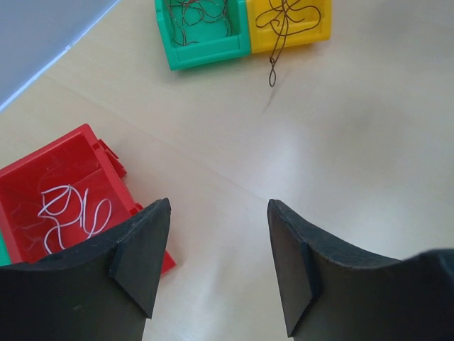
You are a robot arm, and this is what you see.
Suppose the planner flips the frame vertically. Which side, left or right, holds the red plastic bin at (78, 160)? left
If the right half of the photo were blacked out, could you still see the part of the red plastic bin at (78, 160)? yes
